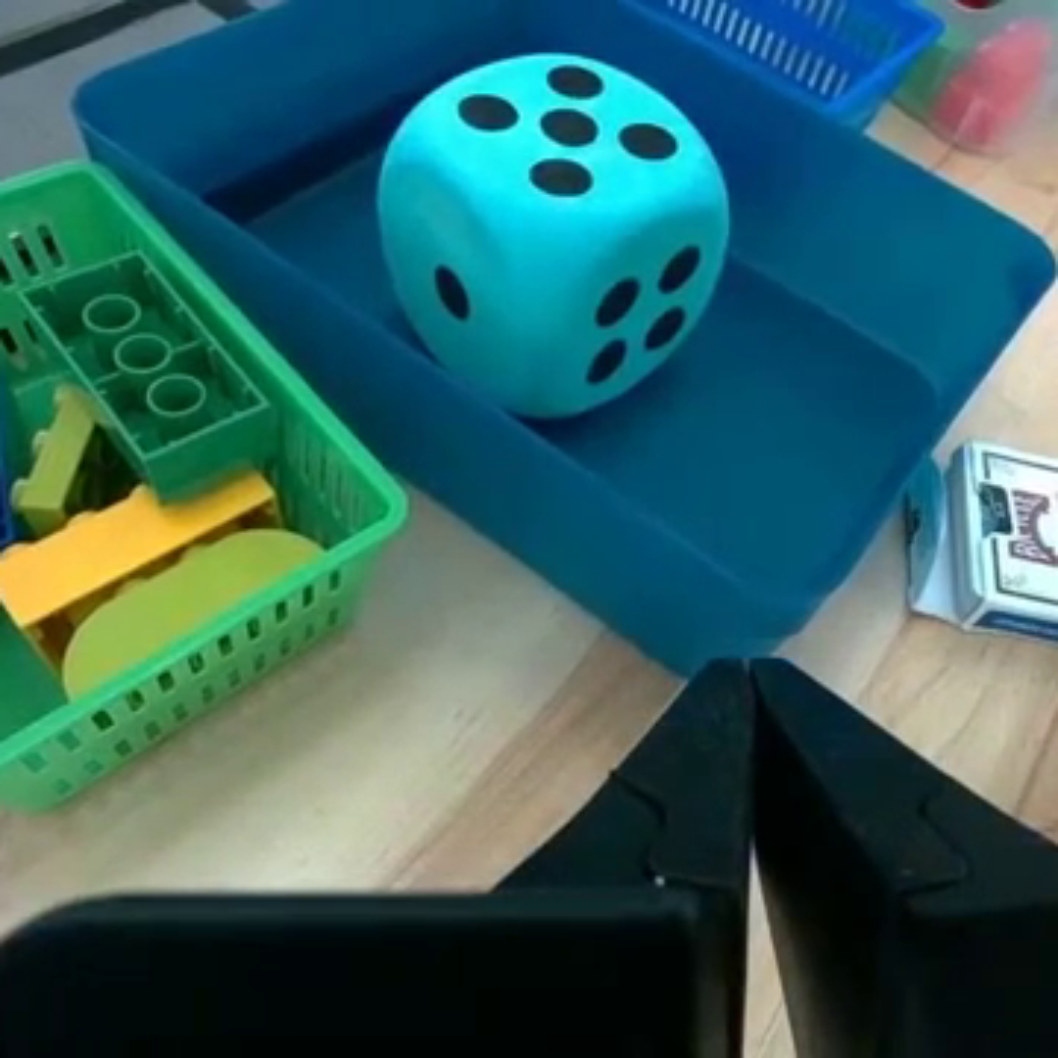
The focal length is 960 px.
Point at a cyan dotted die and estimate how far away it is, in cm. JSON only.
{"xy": [553, 227], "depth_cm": 24.8}
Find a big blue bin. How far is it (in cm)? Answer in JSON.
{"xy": [841, 324], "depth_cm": 37.6}
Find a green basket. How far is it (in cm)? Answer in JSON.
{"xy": [19, 559], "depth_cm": 21.9}
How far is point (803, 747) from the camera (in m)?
0.080
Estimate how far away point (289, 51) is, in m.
0.315
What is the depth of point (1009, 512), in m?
0.308
